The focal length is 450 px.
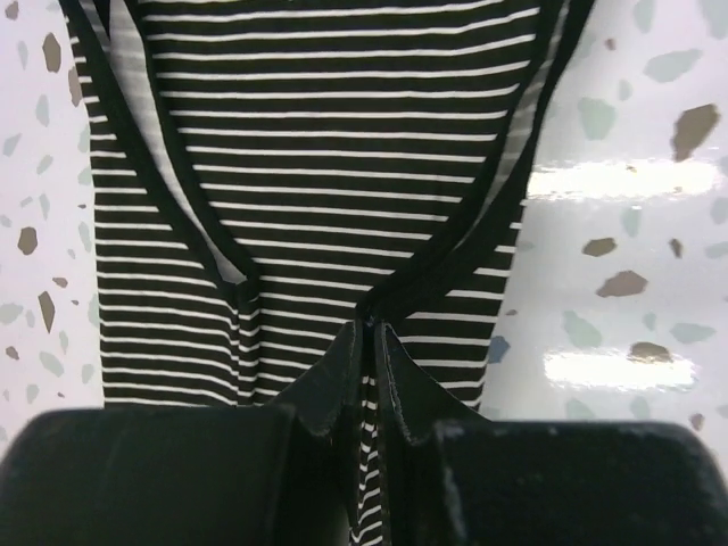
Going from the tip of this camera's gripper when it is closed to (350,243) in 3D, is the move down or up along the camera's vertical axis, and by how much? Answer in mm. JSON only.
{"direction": "up", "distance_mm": 36}

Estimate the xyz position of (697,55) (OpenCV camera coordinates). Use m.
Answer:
(0.135, -0.093, 0.183)

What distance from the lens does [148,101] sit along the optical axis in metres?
0.223

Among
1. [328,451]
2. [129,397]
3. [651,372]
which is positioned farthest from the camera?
[129,397]

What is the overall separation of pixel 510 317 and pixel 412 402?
0.149 meters

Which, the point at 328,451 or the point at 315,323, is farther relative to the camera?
the point at 315,323

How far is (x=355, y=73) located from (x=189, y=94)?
0.086 metres

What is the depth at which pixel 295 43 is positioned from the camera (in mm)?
208

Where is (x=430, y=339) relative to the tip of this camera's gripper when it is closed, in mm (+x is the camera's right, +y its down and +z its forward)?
(29, 10, 63)

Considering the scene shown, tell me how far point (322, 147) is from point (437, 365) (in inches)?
4.67

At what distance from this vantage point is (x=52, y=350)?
0.286m

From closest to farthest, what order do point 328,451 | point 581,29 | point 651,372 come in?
1. point 328,451
2. point 581,29
3. point 651,372

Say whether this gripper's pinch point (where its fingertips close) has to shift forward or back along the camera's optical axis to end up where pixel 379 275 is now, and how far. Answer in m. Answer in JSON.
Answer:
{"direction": "forward", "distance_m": 0.072}

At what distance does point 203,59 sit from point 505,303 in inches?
7.50

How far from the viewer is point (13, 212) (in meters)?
0.274

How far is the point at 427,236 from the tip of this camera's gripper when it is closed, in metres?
0.080

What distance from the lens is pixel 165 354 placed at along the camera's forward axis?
25.2 cm

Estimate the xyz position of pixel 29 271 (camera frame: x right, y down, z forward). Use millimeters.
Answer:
(-217, -6, 279)

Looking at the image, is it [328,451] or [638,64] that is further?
[638,64]

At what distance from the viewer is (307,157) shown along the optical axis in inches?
8.59

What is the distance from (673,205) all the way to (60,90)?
0.325 meters

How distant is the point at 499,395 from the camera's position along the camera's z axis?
226 millimetres

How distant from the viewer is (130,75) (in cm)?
22.0

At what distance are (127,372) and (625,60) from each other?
30.0 centimetres

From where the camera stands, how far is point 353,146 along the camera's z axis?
213 mm

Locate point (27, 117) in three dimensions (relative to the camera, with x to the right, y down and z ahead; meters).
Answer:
(-0.204, -0.096, 0.261)

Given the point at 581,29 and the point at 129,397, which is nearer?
the point at 581,29
